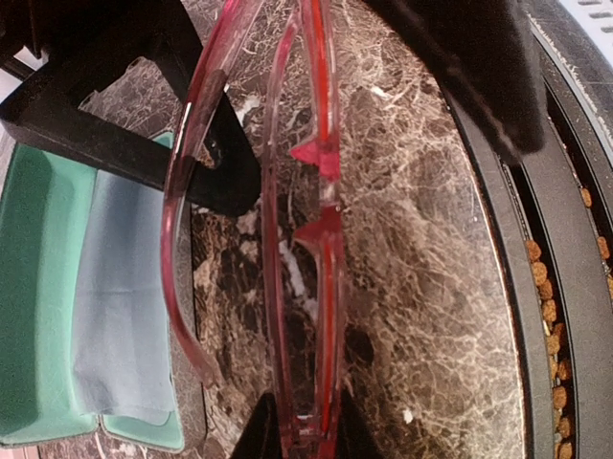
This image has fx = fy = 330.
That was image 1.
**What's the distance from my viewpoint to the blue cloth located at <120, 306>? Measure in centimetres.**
Somewhere near 15.5 centimeters.

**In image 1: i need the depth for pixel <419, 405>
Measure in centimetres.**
Roughly 9.8 centimeters from the viewpoint.

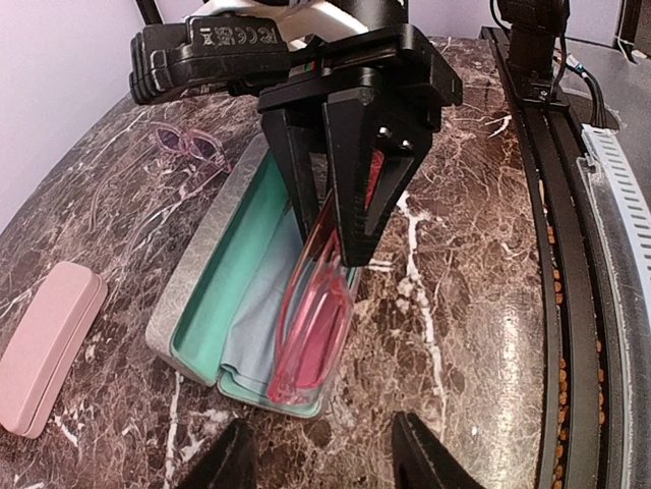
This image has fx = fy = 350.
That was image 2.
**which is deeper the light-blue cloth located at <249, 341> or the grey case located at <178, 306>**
The light-blue cloth is the more distant one.

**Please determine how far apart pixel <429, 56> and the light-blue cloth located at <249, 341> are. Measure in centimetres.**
About 18.5 centimeters, straight-line.

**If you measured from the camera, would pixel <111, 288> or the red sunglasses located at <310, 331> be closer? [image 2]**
Going with the red sunglasses located at <310, 331>.

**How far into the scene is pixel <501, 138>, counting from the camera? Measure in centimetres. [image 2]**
The camera is 30.8 centimeters from pixel <501, 138>.

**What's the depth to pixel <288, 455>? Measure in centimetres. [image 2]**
It's 17.5 centimeters away.

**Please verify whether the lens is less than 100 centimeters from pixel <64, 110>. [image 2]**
yep

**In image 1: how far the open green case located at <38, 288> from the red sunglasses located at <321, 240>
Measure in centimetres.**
Just about 14.9 centimeters.

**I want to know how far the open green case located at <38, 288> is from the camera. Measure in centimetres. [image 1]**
Roughly 13.4 centimeters.

